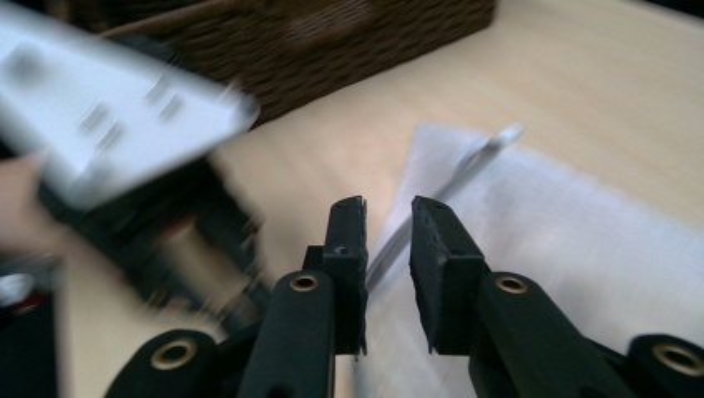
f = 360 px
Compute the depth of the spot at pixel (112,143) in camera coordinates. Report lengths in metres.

Close to 0.121 metres.

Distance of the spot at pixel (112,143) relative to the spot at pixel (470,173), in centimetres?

Approximately 23.0 centimetres.

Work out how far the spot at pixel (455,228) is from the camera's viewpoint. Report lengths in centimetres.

8.4 centimetres, roughly.

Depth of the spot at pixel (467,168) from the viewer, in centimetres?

27.8 centimetres, roughly.

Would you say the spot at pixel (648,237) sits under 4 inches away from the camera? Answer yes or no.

No.

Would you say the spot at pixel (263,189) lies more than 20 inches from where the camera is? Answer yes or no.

No.

